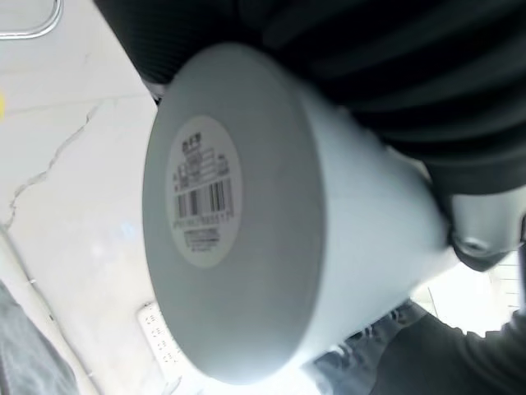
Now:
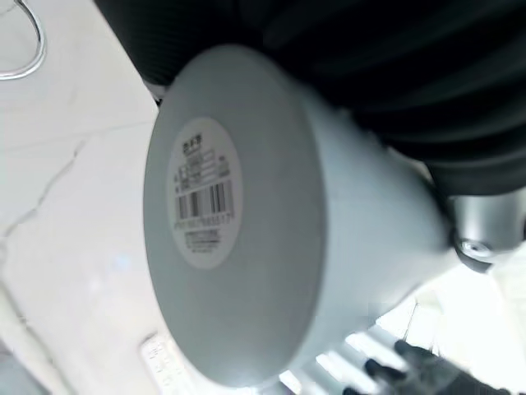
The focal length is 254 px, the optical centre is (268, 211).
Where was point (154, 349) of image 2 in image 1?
[151, 316]
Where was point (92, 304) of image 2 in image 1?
[95, 268]
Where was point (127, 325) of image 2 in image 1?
[127, 291]
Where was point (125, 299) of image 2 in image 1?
[126, 266]
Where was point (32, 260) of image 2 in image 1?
[40, 221]
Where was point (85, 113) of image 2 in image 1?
[98, 79]
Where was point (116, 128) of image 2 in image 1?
[127, 98]
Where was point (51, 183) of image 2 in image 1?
[61, 147]
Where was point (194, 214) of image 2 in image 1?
moved
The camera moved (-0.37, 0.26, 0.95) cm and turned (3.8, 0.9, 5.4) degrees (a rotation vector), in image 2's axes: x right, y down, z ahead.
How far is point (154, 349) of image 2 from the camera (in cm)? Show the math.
In image 1: (151, 316)
Lens distortion: small
Without the rotation = (151, 316) rotated by (-3.8, -0.9, -5.4) degrees = (154, 348)
Disparity in y = 348 - 349 = -1 px, too small to triangulate
Depth ≈ 65.3 cm
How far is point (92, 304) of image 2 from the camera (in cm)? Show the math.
In image 1: (95, 268)
Lens distortion: small
Without the rotation = (95, 268) rotated by (-3.8, -0.9, -5.4) degrees = (93, 304)
Disparity in x = 93 - 92 = 1 px, too small to triangulate
Depth ≈ 60.9 cm
